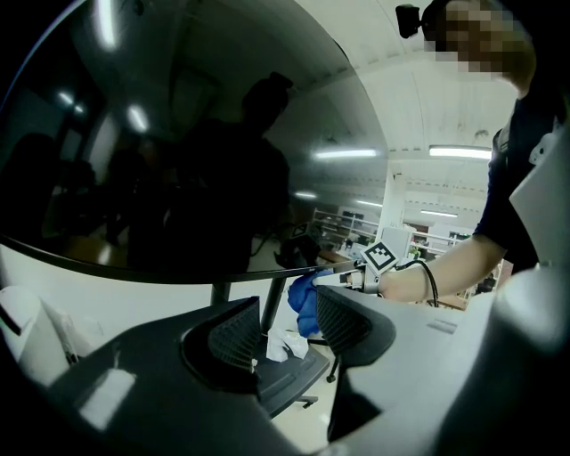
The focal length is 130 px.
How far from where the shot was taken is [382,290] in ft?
0.731

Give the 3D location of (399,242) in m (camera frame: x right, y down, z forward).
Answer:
(2.017, 0.310, 1.989)

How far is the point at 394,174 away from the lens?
8.626ft

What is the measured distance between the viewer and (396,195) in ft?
8.509

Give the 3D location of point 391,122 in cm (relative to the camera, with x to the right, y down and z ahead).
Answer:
(154.0, -151.9, 138.2)

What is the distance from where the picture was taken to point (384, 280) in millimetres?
227

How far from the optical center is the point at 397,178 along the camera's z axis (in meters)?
2.615

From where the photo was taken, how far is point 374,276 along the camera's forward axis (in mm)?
237

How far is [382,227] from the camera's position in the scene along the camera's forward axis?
90.30 inches

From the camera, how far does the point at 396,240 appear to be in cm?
204.5

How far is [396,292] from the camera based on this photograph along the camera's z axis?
0.675ft

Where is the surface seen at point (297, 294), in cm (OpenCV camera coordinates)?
(2.5, 15.2, 27.6)
